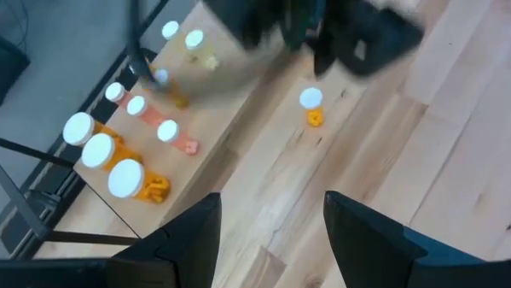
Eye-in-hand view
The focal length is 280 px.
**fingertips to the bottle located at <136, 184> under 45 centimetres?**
yes

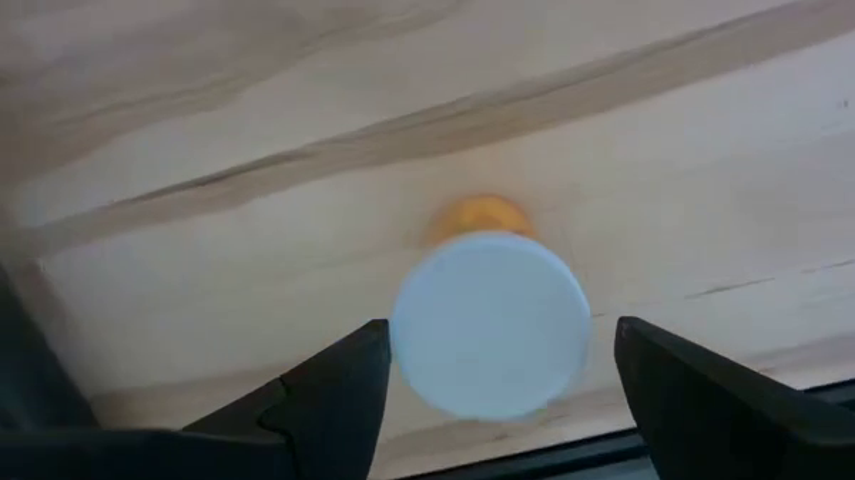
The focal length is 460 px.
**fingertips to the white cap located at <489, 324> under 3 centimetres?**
yes

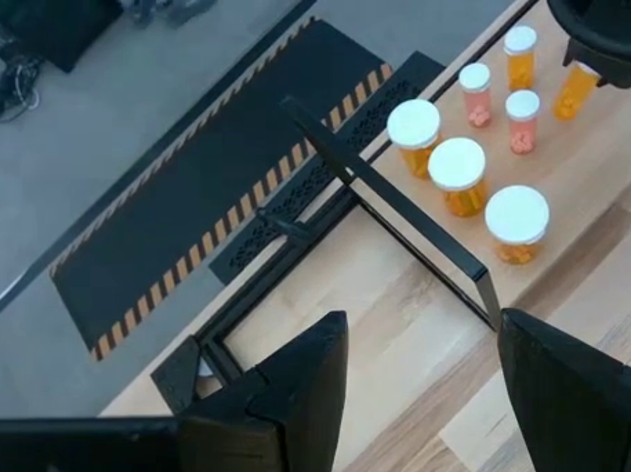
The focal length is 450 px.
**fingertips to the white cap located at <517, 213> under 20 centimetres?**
no

